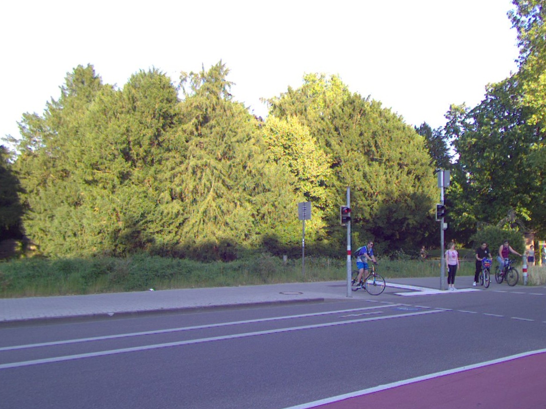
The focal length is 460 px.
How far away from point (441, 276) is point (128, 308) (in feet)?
49.9

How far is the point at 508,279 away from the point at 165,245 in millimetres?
23603

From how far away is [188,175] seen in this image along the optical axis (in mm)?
36080

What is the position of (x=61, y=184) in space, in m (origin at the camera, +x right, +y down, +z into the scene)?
(-19.00, -1.68, 41.34)

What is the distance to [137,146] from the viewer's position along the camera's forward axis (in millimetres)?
34892

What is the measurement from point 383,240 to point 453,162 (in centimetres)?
1604

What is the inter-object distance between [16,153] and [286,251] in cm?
2789

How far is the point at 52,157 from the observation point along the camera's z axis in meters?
46.6

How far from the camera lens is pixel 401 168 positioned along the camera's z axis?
39.2 metres

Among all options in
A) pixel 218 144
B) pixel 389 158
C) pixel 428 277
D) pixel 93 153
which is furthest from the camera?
pixel 389 158

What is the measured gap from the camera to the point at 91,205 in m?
33.7

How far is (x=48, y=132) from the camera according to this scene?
46.0m

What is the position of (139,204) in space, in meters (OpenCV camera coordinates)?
(-9.52, -0.02, 32.79)

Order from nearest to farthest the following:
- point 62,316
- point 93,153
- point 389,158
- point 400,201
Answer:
point 62,316 < point 93,153 < point 400,201 < point 389,158

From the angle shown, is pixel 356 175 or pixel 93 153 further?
pixel 356 175

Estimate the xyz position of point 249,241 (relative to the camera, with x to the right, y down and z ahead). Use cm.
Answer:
(-189, 278, 3596)

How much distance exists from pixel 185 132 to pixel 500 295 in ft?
95.7

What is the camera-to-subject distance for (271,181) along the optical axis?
116 ft

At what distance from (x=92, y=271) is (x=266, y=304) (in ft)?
23.3

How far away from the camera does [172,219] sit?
35.6 metres

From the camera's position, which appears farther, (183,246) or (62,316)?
(183,246)

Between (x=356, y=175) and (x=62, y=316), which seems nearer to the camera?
(x=62, y=316)

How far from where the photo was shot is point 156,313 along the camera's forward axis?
35.4 feet
